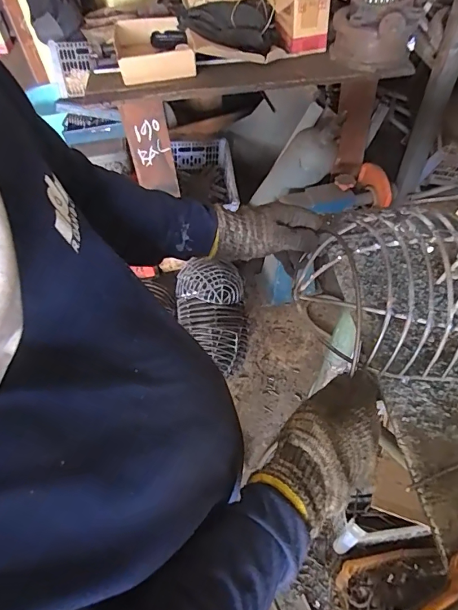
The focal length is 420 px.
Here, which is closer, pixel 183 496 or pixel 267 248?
pixel 183 496

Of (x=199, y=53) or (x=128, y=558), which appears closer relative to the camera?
(x=128, y=558)

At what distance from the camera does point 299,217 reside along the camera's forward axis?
563 mm

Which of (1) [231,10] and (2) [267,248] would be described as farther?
(1) [231,10]

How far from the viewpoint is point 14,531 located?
185mm

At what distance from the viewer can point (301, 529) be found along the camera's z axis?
352 millimetres

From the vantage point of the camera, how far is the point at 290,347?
1.546m

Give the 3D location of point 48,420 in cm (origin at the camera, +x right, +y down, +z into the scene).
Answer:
(-9.4, 6.0, 22.1)

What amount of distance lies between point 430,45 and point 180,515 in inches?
50.94

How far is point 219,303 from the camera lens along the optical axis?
1.460 meters

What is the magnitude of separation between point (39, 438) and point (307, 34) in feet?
4.454

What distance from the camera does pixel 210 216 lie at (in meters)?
0.528

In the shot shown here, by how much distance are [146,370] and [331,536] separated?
1074mm

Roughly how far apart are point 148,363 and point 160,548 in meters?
0.126

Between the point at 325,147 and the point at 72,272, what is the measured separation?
124.1 cm

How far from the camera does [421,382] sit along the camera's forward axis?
18.89 inches

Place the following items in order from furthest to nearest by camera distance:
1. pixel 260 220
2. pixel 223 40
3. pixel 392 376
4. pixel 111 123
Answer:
pixel 111 123 → pixel 223 40 → pixel 260 220 → pixel 392 376

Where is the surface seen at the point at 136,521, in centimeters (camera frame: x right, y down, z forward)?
(-5.6, 13.1, 25.7)

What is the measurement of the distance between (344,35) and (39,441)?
4.268ft

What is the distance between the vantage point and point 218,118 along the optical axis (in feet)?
6.383

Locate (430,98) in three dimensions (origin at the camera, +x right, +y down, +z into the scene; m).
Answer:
(0.585, -0.599, 1.235)

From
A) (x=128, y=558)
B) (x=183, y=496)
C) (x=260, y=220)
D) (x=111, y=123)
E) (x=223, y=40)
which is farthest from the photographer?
(x=111, y=123)

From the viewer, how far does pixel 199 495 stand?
0.332 meters
